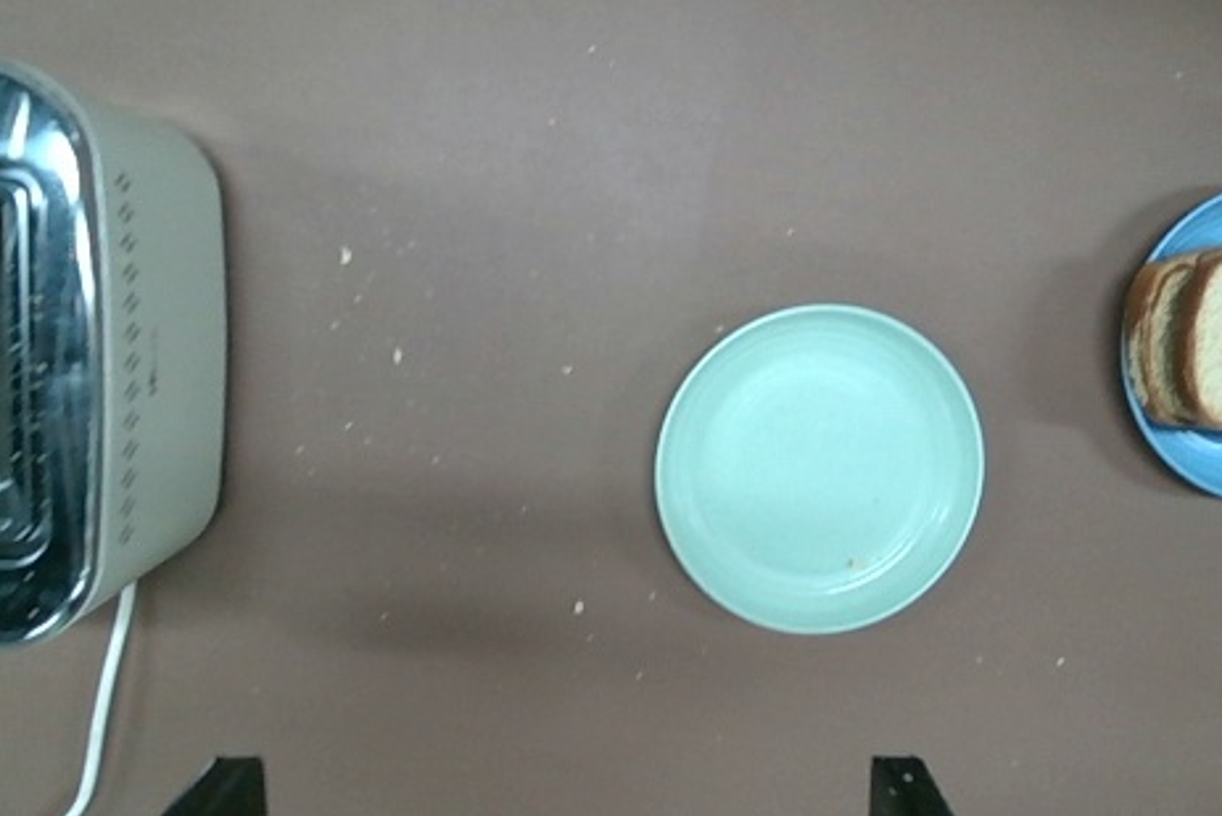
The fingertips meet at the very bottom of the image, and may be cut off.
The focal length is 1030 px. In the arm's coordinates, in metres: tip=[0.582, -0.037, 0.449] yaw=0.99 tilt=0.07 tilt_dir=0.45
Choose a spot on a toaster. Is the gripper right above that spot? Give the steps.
Toaster: at (3, 241)
Where the gripper would land: (575, 402)
Gap right in the picture ≈ -0.248 m
Gap up in the picture ≈ 0.098 m
Picture right, in the arm's axes = (cos(yaw), sin(yaw)) = (cos(0.99), sin(0.99)) = (0.549, 0.836)
Picture up, in the arm's axes = (-sin(yaw), cos(yaw)) = (-0.836, 0.549)
Move = gap right * picture right + gap up * picture up = -0.248 * (0.549, 0.836) + 0.098 * (-0.836, 0.549) = (-0.218, -0.154) m
New position = tip + move = (0.582, -0.037) + (-0.218, -0.154) = (0.364, -0.191) m
Distance to move = sqrt((-0.218)^2 + (-0.154)^2) = 0.267 m
Lined up (within 0.02 m)? 0.267 >= 0.02, so no
